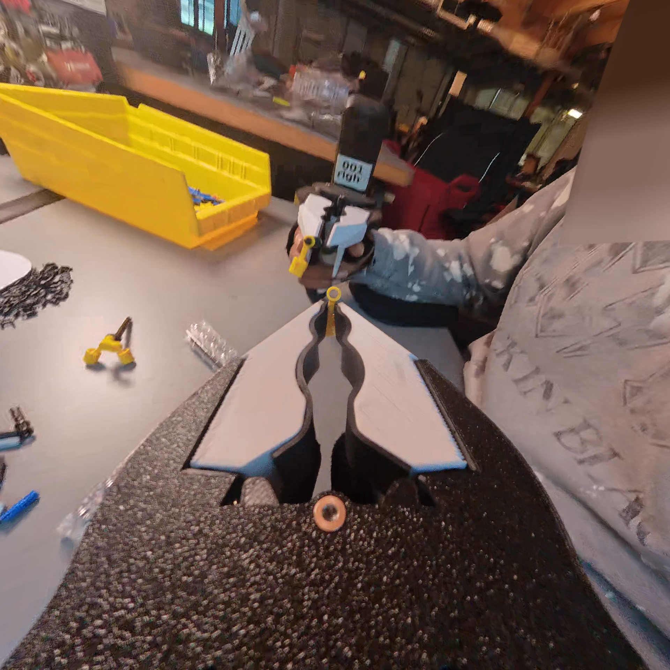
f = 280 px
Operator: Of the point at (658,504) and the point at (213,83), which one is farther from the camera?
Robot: The point at (213,83)
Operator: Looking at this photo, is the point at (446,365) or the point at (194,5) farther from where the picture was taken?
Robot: The point at (194,5)
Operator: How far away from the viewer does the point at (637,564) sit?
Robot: 19.0 cm
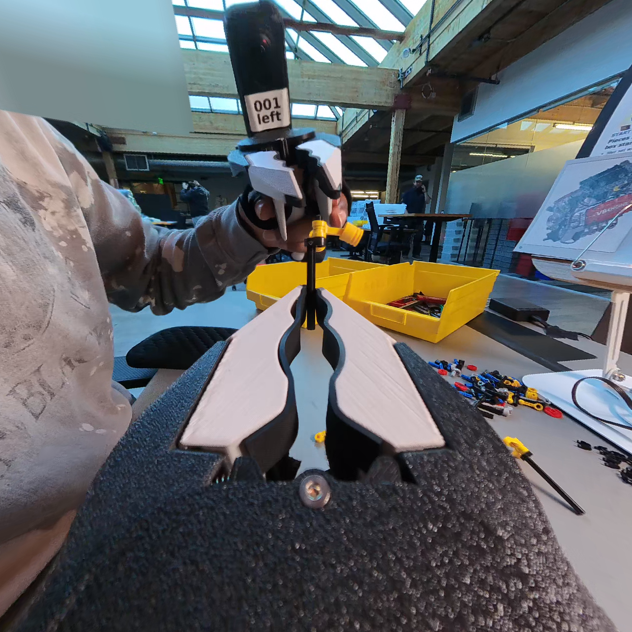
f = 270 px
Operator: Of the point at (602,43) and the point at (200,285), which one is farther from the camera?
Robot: The point at (602,43)
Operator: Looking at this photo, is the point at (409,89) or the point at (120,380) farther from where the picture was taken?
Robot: The point at (409,89)
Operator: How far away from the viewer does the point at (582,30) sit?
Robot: 329.3 cm
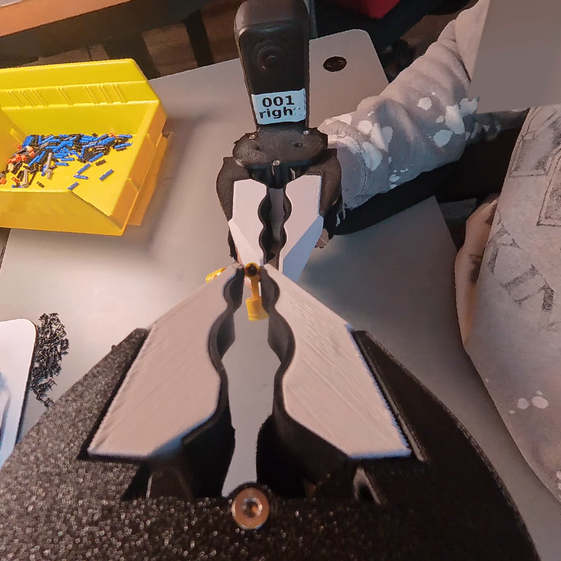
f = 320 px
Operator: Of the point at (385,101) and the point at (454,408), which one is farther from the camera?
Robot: The point at (385,101)
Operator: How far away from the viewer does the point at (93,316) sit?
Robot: 37.8 cm
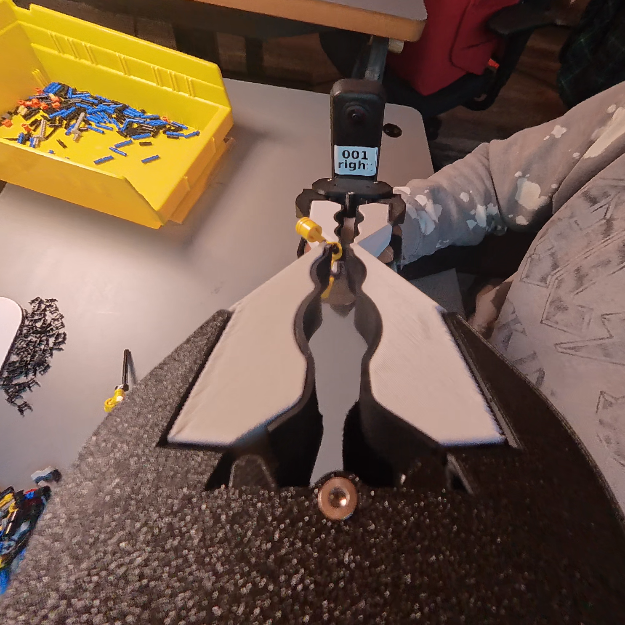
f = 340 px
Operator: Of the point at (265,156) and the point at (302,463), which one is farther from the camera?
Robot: The point at (265,156)
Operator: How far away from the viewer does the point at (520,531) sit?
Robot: 4.9 cm
